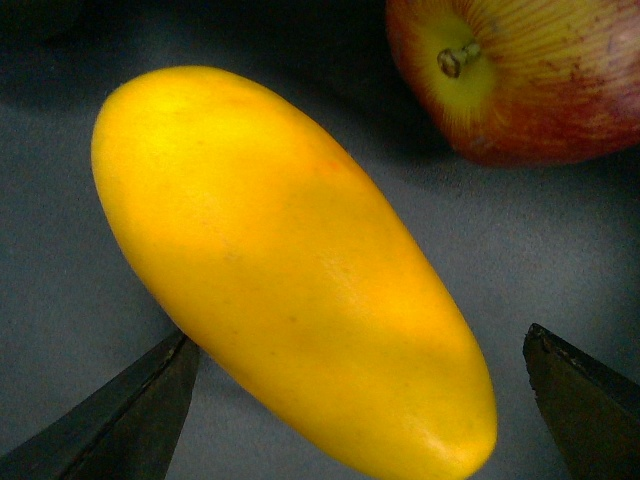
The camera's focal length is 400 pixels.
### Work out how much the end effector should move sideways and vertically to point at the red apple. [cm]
Right: 3.1cm, up: 5.9cm

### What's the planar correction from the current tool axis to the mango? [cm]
Left: 1.3cm, up: 2.8cm

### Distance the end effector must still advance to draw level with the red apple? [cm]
0.7cm

